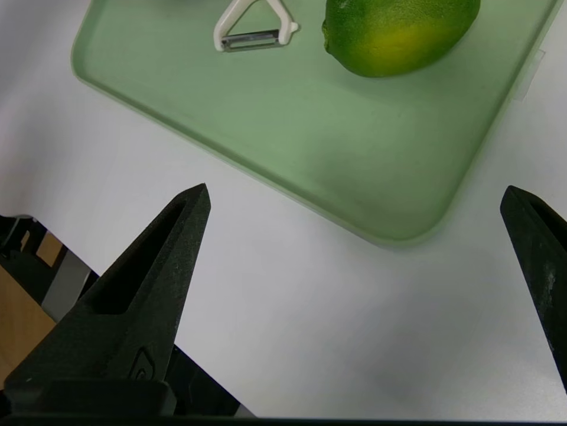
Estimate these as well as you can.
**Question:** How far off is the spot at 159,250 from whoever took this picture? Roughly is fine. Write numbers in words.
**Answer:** four inches

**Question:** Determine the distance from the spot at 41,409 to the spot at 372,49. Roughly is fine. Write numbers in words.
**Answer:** eight inches

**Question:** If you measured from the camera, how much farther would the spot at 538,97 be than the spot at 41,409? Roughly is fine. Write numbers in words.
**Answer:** six inches

